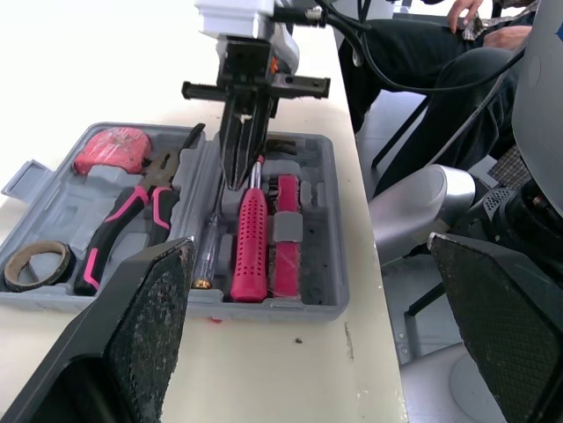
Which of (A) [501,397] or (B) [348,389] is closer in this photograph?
(A) [501,397]

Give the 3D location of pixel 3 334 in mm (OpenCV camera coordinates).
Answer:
(-175, 78, 213)

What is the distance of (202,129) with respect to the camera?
0.34 metres

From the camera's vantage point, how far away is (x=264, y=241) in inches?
10.10

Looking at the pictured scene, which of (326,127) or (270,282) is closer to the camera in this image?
(270,282)

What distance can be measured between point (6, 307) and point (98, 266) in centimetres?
6.2

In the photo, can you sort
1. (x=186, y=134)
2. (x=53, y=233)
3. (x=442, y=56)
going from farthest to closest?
(x=442, y=56)
(x=186, y=134)
(x=53, y=233)

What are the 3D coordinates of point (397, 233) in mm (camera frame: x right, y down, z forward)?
(150, 32, 459)

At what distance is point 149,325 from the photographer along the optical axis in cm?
6.9

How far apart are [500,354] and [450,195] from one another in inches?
14.33

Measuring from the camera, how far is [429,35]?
39.88 inches

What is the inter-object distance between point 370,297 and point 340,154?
0.533ft

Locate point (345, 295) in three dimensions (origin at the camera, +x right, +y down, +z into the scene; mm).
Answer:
(41, 57, 231)

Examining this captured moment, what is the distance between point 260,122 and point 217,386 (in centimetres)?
17.8

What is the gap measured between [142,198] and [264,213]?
0.10 meters

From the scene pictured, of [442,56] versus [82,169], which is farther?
[442,56]

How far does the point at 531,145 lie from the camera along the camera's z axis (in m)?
0.24

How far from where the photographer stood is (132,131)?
333 millimetres

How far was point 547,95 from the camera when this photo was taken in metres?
0.23

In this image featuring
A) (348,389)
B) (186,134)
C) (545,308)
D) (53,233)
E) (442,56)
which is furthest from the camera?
(442,56)

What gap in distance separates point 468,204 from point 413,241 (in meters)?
0.08

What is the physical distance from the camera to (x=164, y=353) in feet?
0.25

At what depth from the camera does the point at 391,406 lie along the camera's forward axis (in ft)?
0.67
